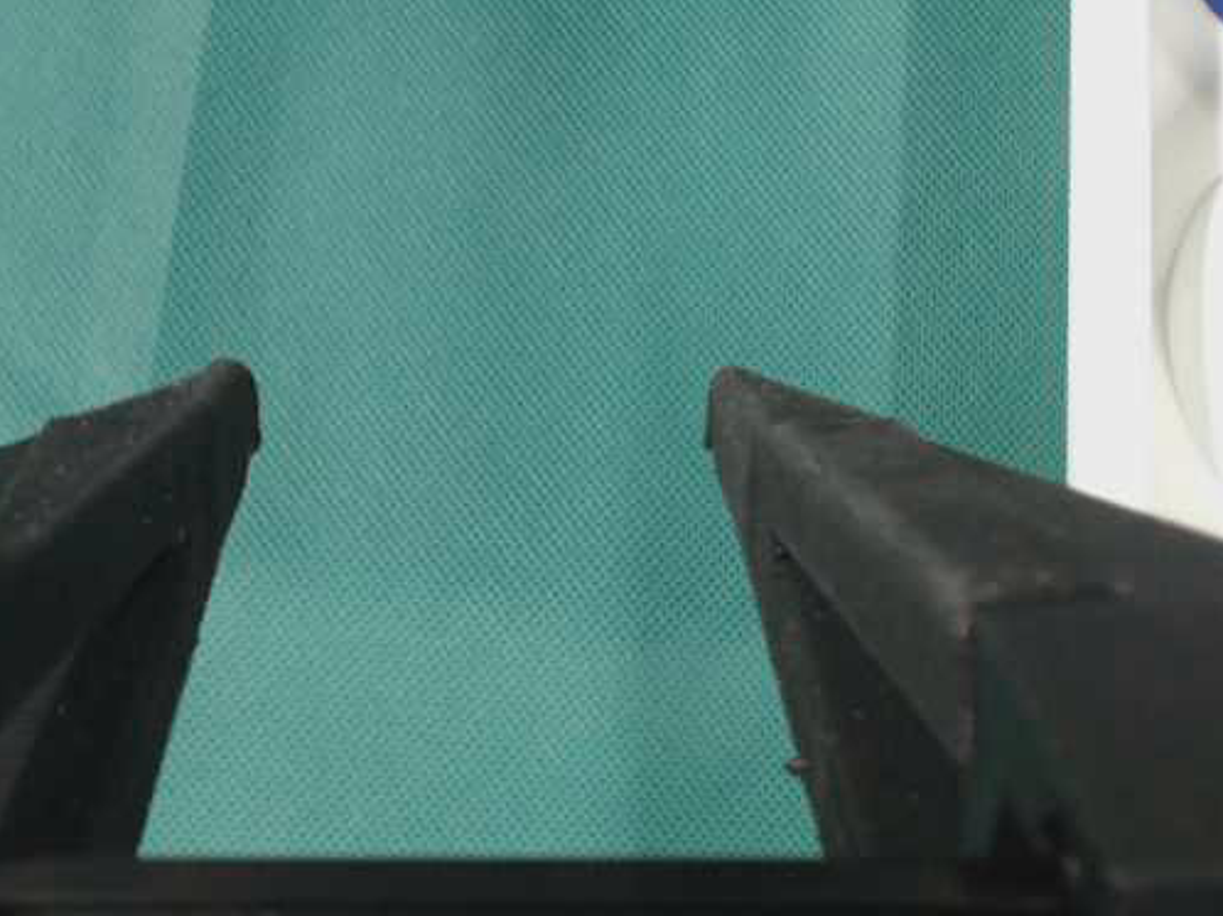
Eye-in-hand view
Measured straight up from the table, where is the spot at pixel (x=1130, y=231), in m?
roughly 0.041 meters
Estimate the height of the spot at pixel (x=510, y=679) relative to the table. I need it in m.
roughly 0.000 meters
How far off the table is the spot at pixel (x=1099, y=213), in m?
roughly 0.041 meters
